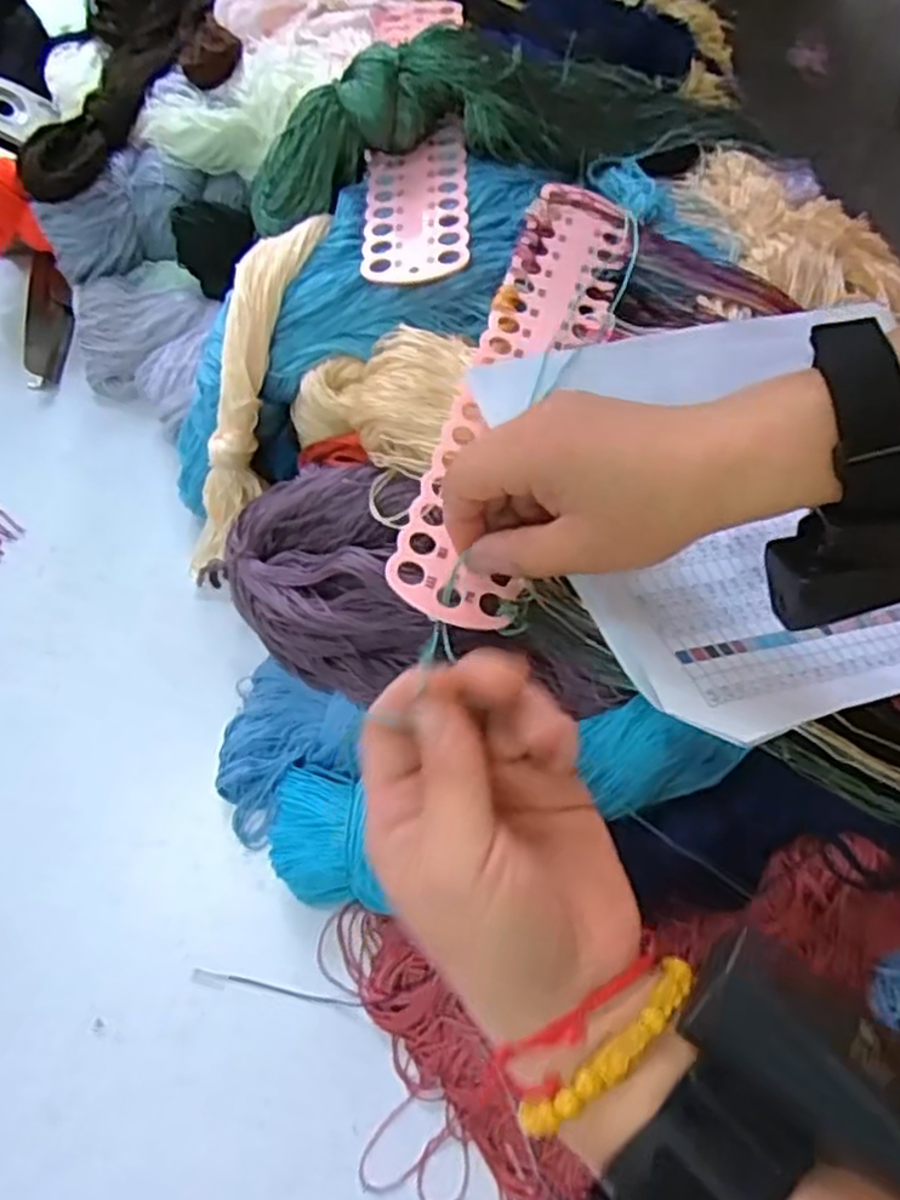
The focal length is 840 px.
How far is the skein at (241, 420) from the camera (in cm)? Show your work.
Edges: (290, 230), (199, 581)
Actual span ≈ 20.7 cm
Span in the image = √((290 − 199)² + (581 − 230)²) = 363 px
Distance = focal length × actual span / span in the image = 840 × 20.7 / 363 = 47.9 cm
